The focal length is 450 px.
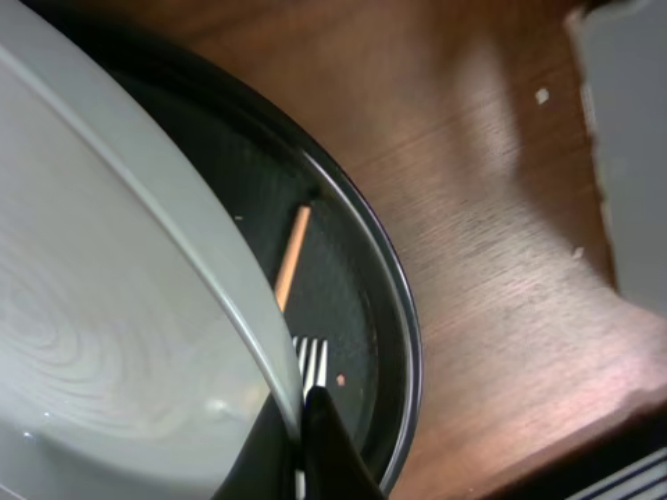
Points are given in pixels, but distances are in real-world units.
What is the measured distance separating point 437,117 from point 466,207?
46mm

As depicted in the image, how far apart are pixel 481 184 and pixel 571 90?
5.6 cm

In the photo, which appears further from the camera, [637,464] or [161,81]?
[637,464]

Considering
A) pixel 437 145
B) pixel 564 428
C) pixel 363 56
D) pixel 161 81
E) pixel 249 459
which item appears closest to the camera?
pixel 249 459

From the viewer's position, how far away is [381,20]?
0.17 meters

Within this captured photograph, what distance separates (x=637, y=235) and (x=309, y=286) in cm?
16.0

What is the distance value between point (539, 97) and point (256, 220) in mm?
136

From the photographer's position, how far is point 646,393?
30.1 centimetres

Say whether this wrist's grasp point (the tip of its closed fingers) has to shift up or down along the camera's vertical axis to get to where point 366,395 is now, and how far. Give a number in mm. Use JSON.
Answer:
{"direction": "down", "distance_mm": 42}

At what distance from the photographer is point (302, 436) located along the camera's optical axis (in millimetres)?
76

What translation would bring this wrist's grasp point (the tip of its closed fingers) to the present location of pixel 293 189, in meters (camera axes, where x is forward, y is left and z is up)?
(0.090, 0.009, 0.059)

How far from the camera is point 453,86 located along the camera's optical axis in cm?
19.3

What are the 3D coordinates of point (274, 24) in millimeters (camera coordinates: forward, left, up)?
(166, 22, 84)

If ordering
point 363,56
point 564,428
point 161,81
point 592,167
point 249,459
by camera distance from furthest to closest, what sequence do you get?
point 564,428 > point 592,167 > point 363,56 > point 161,81 > point 249,459

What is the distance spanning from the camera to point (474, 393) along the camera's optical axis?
0.868 feet

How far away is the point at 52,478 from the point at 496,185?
217mm

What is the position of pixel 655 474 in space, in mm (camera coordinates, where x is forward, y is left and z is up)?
(300, -206, -144)

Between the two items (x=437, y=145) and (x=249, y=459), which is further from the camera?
(x=437, y=145)

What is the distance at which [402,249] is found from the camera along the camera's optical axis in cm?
21.5

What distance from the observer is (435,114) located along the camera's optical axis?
0.639 feet

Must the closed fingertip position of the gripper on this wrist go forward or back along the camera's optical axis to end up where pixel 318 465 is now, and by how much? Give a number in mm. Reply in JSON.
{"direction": "back", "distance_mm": 32}

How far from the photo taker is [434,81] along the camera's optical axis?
18.9 cm

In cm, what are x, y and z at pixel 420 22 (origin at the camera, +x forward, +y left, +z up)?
(18.0, -3.4, 9.0)

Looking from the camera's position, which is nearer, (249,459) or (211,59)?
(249,459)

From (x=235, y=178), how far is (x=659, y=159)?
6.79 inches

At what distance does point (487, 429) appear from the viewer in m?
0.28

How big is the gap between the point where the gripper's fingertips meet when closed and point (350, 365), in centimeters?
13.7
